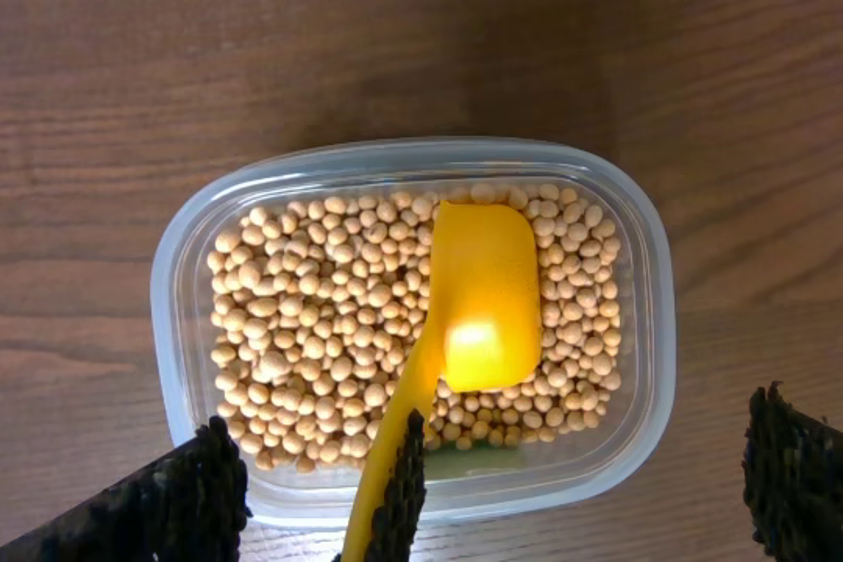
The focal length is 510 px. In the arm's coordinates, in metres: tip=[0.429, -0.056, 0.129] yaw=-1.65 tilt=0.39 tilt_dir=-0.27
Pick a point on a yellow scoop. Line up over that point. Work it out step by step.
Yellow scoop: at (478, 342)
Going straight down, the gripper lands at: (465, 382)
Offset right in the image: about 0.004 m
Offset up in the image: about 0.013 m
Image right, in the arm's axes = (cos(yaw), sin(yaw)) = (cos(-1.65), sin(-1.65)) = (-0.079, -0.997)
Image up, in the arm's axes = (-sin(yaw), cos(yaw)) = (0.997, -0.079)
Move = offset right * image right + offset up * image up = 0.004 * (-0.079, -0.997) + 0.013 * (0.997, -0.079) = (0.013, -0.005) m
New position = tip + move = (0.429, -0.056) + (0.013, -0.005) = (0.442, -0.061) m
Distance to move = sqrt(0.013^2 + (-0.005)^2) = 0.014 m
Lined up to begin with (within 0.02 m)? 0.014 < 0.02, so yes
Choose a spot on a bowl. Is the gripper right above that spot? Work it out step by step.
Bowl: at (489, 483)
Going straight down, the gripper lands at: (465, 382)
Offset right in the image: about 0.009 m
Offset up in the image: about -0.035 m
Image right, in the arm's axes = (cos(yaw), sin(yaw)) = (cos(-1.65), sin(-1.65)) = (-0.079, -0.997)
Image up, in the arm's axes = (-sin(yaw), cos(yaw)) = (0.997, -0.079)
Move = offset right * image right + offset up * image up = 0.009 * (-0.079, -0.997) + (-0.035) * (0.997, -0.079) = (-0.036, -0.006) m
New position = tip + move = (0.429, -0.056) + (-0.036, -0.006) = (0.393, -0.062) m
Distance to move = sqrt((-0.036)^2 + (-0.006)^2) = 0.036 m
Lined up (within 0.02 m)? 0.036 >= 0.02, so no
